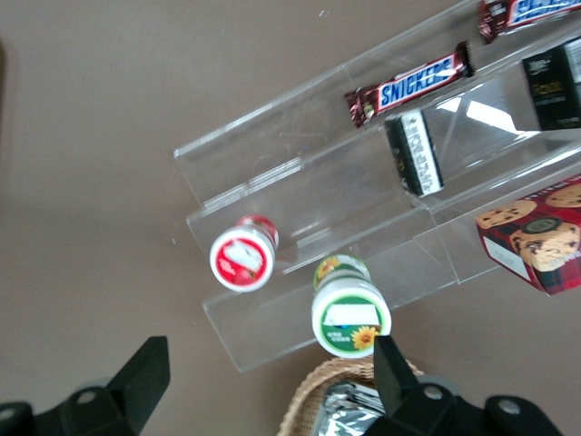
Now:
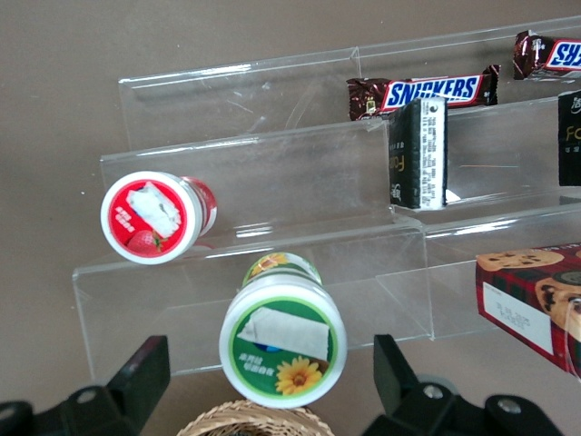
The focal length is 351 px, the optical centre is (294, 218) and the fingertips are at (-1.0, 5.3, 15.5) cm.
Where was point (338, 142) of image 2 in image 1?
[350, 154]
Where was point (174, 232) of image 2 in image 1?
[260, 267]
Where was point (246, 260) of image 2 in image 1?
[311, 267]
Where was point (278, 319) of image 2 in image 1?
[343, 309]
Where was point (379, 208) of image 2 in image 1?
[397, 192]
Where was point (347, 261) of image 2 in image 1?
[380, 247]
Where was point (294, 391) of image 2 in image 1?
[365, 346]
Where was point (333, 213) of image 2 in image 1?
[363, 208]
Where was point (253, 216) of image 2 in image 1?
[305, 227]
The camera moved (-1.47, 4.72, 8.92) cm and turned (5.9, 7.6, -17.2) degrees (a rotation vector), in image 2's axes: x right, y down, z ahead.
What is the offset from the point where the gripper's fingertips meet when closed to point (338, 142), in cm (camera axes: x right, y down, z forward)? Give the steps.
In image 1: (350, 154)
Lens distortion: small
With the camera's turn undone = (350, 154) rotated by (-5.9, -7.6, 17.2) degrees = (314, 203)
Parallax in y = 203 − 142 = 61 px
Pixels from centre = 203 − 218 = -15 px
Depth = (focal length × move down − pixels from centre × move ahead) ÷ parallax = (351 × 4.72 − (-15) × 8.92) ÷ 61 = (1656.72 − (-133.8)) ÷ 61 = 1790.52 ÷ 61 = 29.4 cm
Right of the camera = (x − centre x) × depth ÷ focal length = (338 − 294) × 29.4 ÷ 351 = 3.7 cm
Down from the camera = (y − centre y) × depth ÷ focal length = (142 − 218) × 29.4 ÷ 351 = -6.4 cm
From the fingertips = (right, down, depth) − fingertips = (3.7, -6.4, 29.4) − (-1.0, 5.3, 15.5) = (4.7, -11.7, 13.9) cm
Would closing now pinch that exact spot? no
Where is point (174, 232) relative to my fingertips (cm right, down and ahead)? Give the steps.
In image 1: (260, 267)
Lens distortion: small
With the camera's turn undone = (260, 267) rotated by (-5.9, -7.6, 17.2) degrees = (192, 286)
Parallax in y = 286 − 232 = 54 px
Pixels from centre = 286 − 218 = 68 px
Depth = (focal length × move down − pixels from centre × move ahead) ÷ parallax = (351 × 4.72 − 68 × 8.92) ÷ 54 = (1656.72 − 606.56) ÷ 54 = 1050.16 ÷ 54 = 19.4 cm
Right of the camera = (x − centre x) × depth ÷ focal length = (174 − 294) × 19.4 ÷ 351 = -6.6 cm
Down from the camera = (y − centre y) × depth ÷ focal length = (232 − 218) × 19.4 ÷ 351 = 0.8 cm
From the fingertips = (right, down, depth) − fingertips = (-6.6, 0.8, 19.4) − (-1.0, 5.3, 15.5) = (-5.6, -4.5, 3.9) cm
Would closing now pinch that exact spot? no
